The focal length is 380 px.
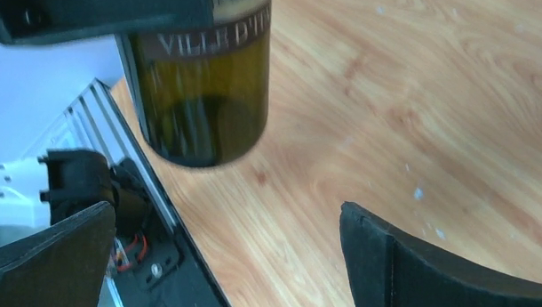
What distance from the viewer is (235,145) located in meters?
0.192

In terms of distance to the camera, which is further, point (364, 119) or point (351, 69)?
point (351, 69)

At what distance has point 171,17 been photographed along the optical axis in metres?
0.128

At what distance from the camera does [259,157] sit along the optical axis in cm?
47.1

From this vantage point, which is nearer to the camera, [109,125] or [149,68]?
[149,68]

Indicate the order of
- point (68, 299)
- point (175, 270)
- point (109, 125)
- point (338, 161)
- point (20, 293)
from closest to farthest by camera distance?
point (20, 293) → point (68, 299) → point (338, 161) → point (175, 270) → point (109, 125)

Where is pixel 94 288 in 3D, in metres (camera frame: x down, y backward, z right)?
(0.046, -0.124, -0.060)

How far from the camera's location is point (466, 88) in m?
0.396

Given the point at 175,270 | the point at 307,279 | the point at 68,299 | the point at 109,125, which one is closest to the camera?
the point at 68,299

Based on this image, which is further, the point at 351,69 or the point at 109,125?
the point at 109,125

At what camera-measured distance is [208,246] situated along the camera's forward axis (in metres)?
0.454

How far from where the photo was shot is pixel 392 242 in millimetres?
103

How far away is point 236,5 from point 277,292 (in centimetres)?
32.5

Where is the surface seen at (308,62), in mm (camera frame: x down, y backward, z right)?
(-114, -492, 47)

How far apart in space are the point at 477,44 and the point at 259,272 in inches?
12.93

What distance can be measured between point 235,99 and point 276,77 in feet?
1.118

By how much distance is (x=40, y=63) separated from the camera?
0.610 metres

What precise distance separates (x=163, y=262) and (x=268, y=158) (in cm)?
18.3

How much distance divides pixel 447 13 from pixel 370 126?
0.495 ft

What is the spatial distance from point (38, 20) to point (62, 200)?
0.282 meters

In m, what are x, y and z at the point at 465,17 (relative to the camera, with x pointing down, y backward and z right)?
(-0.145, -0.426, 0.206)

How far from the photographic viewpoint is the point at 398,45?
44.7 centimetres

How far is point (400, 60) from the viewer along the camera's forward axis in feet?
1.442
